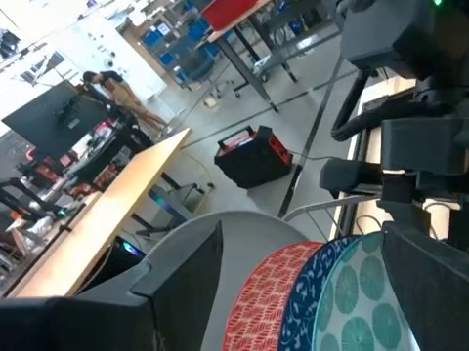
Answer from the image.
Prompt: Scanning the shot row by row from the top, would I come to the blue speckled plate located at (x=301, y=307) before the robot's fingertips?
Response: no

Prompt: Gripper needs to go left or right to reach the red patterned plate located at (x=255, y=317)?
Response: left

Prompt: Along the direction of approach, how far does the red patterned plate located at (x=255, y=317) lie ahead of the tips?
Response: 95 millimeters

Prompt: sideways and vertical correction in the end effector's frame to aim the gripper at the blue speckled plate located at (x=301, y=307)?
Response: 9 millimeters to the right / 105 millimeters down

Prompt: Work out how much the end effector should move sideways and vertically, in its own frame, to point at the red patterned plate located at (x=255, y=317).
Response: 25 millimeters to the left / 128 millimeters down

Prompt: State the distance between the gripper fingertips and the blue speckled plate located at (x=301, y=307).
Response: 133 millimeters

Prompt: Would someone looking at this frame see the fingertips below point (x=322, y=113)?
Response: yes

